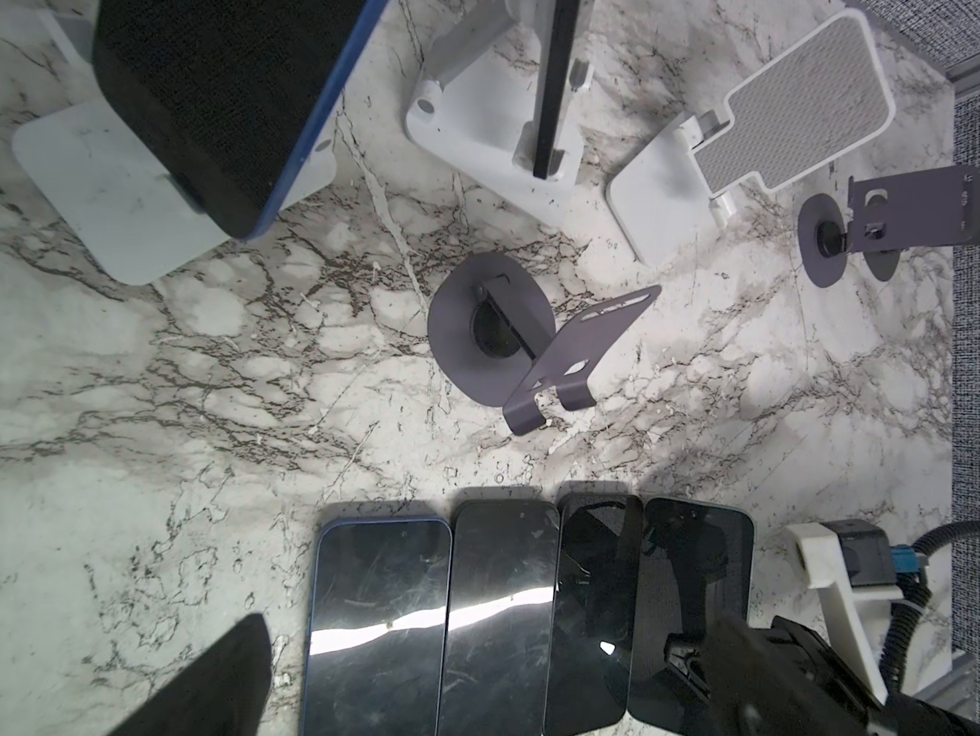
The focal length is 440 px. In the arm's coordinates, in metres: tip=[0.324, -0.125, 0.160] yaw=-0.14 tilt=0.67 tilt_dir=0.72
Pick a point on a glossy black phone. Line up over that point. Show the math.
Glossy black phone: at (380, 585)
Spot straight below the gripper: (344, 498)
Gap right in the picture ≈ 0.017 m
Gap up in the picture ≈ -0.042 m
Picture right, in the arm's axes = (cos(yaw), sin(yaw)) = (cos(-0.14), sin(-0.14)) = (0.990, -0.140)
Picture up, in the arm's axes = (-sin(yaw), cos(yaw)) = (0.140, 0.990)
Move = gap right * picture right + gap up * picture up = 0.017 * (0.990, -0.140) + (-0.042) * (0.140, 0.990) = (0.011, -0.044) m
New position = tip + move = (0.324, -0.125) + (0.011, -0.044) = (0.335, -0.169) m
Distance to move = sqrt(0.011^2 + (-0.044)^2) = 0.045 m
Lined up to begin with (within 0.02 m)? 0.045 >= 0.02, so no
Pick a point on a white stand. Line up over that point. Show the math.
White stand: at (111, 189)
Spot straight below the gripper: (344, 498)
Gap right in the picture ≈ -0.096 m
Gap up in the picture ≈ 0.129 m
Picture right, in the arm's axes = (cos(yaw), sin(yaw)) = (cos(-0.14), sin(-0.14)) = (0.990, -0.140)
Picture up, in the arm's axes = (-sin(yaw), cos(yaw)) = (0.140, 0.990)
Move = gap right * picture right + gap up * picture up = -0.096 * (0.990, -0.140) + 0.129 * (0.140, 0.990) = (-0.077, 0.141) m
New position = tip + move = (0.324, -0.125) + (-0.077, 0.141) = (0.247, 0.016) m
Distance to move = sqrt((-0.077)^2 + 0.141^2) = 0.161 m
Lined up to begin with (within 0.02 m)? 0.161 >= 0.02, so no
